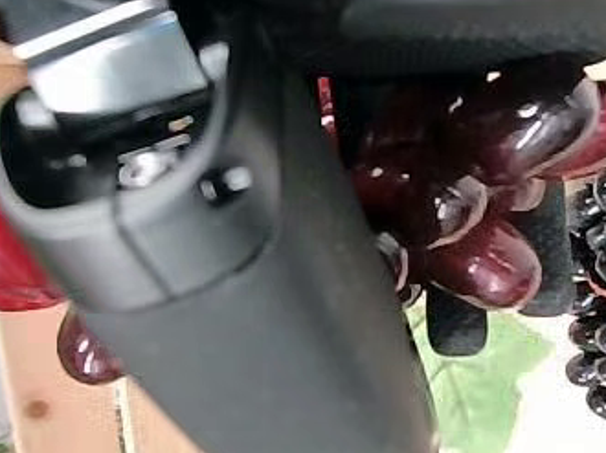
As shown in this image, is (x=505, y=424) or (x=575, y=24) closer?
(x=575, y=24)

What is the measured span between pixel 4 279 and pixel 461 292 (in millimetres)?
82

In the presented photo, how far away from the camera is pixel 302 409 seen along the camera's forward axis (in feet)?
0.206

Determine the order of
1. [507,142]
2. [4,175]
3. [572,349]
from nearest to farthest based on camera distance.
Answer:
[4,175] → [507,142] → [572,349]

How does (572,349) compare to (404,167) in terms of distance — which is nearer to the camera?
(404,167)

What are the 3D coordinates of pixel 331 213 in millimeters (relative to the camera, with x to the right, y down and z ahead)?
(3, -1, 62)

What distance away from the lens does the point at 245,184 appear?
52 millimetres

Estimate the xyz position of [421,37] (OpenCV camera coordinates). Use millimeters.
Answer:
(15, -23, 67)

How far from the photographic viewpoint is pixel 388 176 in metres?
0.097

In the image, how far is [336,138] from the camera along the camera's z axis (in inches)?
3.82

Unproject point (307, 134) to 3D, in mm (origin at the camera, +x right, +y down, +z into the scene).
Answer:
(1, -10, 60)

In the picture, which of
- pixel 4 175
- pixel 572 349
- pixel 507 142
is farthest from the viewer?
pixel 572 349

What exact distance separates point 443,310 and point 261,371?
6.4 centimetres

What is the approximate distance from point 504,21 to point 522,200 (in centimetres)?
4.9

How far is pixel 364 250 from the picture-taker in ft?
0.222

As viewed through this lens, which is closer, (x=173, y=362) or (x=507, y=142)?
(x=173, y=362)

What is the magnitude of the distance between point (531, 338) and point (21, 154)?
0.841ft

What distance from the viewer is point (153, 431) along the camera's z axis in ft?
1.040

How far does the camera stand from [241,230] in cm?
5.3

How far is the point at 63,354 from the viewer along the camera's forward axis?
12.6cm

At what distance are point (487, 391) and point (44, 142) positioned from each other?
0.873 ft

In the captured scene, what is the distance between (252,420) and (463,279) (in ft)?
0.165

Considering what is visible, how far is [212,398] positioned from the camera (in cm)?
6.2
